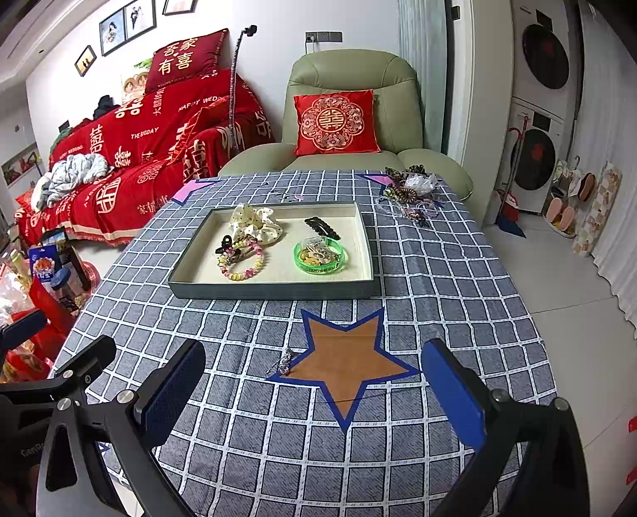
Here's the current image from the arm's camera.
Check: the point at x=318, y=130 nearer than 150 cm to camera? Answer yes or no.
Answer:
yes
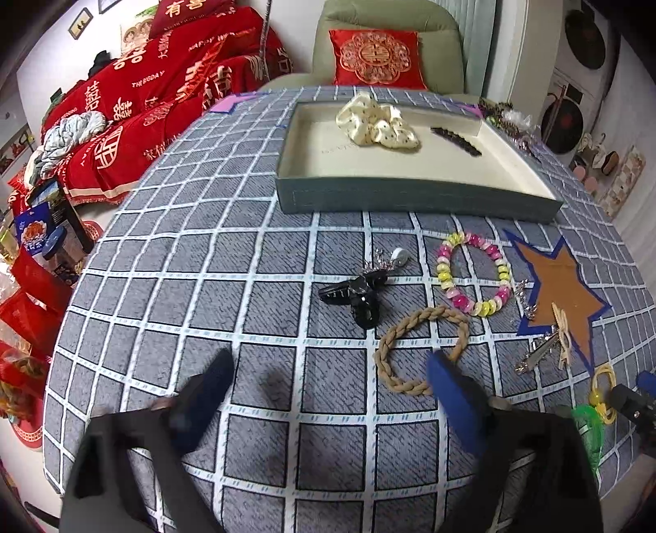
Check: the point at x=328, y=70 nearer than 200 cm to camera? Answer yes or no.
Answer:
yes
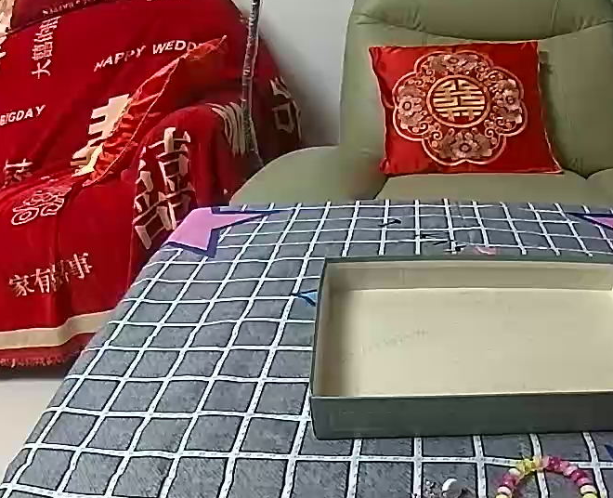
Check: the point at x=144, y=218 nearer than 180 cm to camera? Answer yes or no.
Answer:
yes
